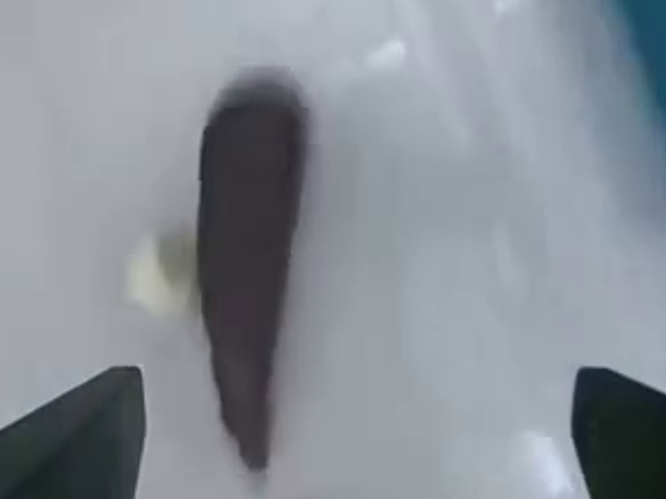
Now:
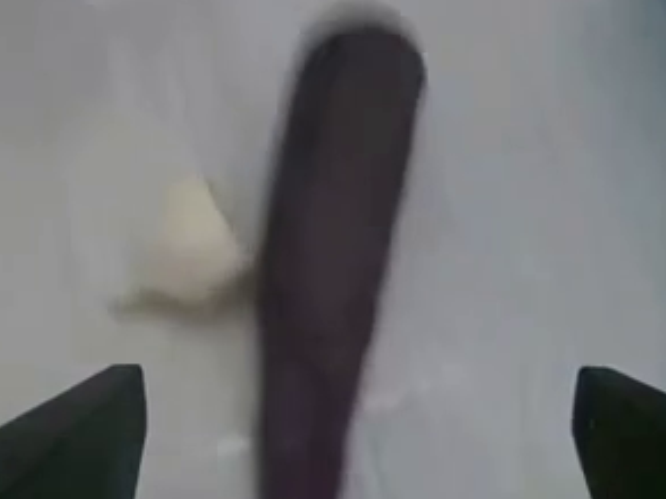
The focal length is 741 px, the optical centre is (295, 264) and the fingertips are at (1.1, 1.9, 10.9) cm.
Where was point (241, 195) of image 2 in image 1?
[187, 243]
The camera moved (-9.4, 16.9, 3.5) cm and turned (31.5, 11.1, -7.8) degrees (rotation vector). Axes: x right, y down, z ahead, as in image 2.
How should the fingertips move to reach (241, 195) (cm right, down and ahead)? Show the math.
Match in image 1: (187, 243)
Lens distortion: small
With the camera's turn undone = (187, 243) rotated by (-31.5, -11.1, 7.8) degrees = (-25, 670)
Parallax in y = 670 - 195 = 475 px
Pixels from centre = 670 - 264 = 406 px
Depth = (focal length × move down - pixels from centre × move ahead) / parallax = (741 × 16.9 - 406 × 3.5) / 475 = (12522.9 - 1421) / 475 = 11101.9 / 475 = 23.4 cm
Right of the camera = (x - centre x) × depth / focal length = (241 - 295) × 23.4 / 741 = -1.7 cm
Down from the camera = (y - centre y) × depth / focal length = (195 - 264) × 23.4 / 741 = -2.2 cm
From the fingertips = (right, down, depth) - fingertips = (-1.7, -2.2, 23.4) - (1.1, 1.9, 10.9) = (-2.8, -4.1, 12.5) cm
Would closing now pinch that exact spot? no
